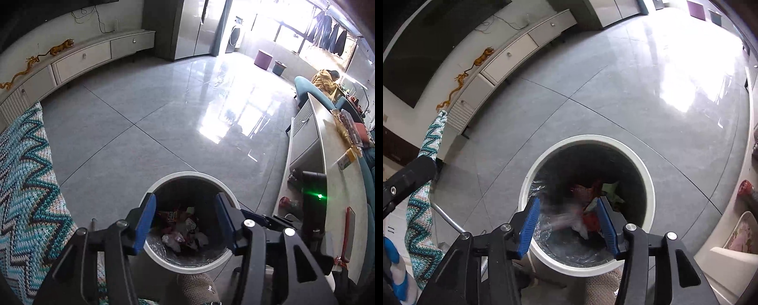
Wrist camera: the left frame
Q: Looking at this photo, is the round white trash bin at x=161, y=184 or the grey floor at x=145, y=122 farther from where the picture was taken?
A: the grey floor
Q: From where the camera is, is the spot at pixel x=241, y=130 the more distant one compared to the spot at pixel x=188, y=255? Yes or no?
A: yes
Q: The spot at pixel x=113, y=172 and the spot at pixel x=101, y=212: which is further from the camera?
A: the spot at pixel x=113, y=172
Q: Distance between the round white trash bin at x=161, y=184 and the grey floor at x=145, y=122 please
A: 56.5 centimeters
Q: Range to the spot at pixel x=104, y=62?
A: 101.3 centimeters
Q: Which is closer to the camera if you compare the spot at pixel x=151, y=172 and the spot at pixel x=268, y=70?
A: the spot at pixel x=151, y=172
Q: Give me the direct distance from the spot at pixel x=241, y=130 to the spot at pixel x=104, y=62.
A: 138.9 centimeters
